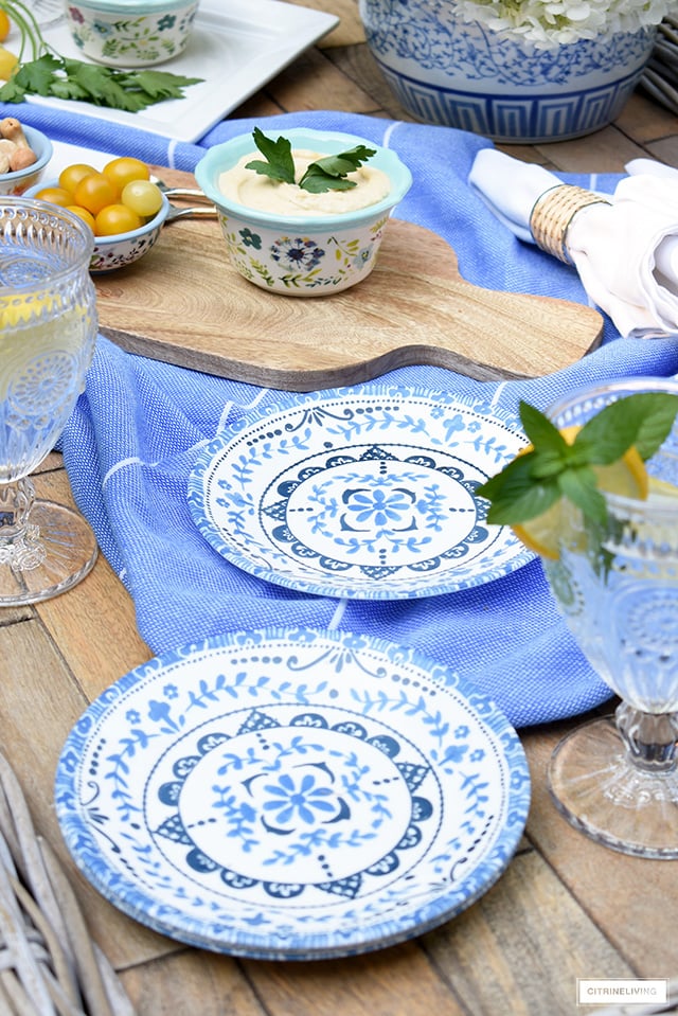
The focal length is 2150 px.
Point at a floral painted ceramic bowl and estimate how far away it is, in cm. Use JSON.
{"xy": [303, 235], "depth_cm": 118.7}
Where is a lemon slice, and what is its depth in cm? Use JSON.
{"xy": [607, 482], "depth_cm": 84.6}
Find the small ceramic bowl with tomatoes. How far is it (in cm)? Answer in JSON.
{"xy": [111, 209], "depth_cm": 119.8}
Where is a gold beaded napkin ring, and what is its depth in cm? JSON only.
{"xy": [558, 216], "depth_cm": 125.0}
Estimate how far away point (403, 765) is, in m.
0.909
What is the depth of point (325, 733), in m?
0.923
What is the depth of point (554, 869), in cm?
88.8
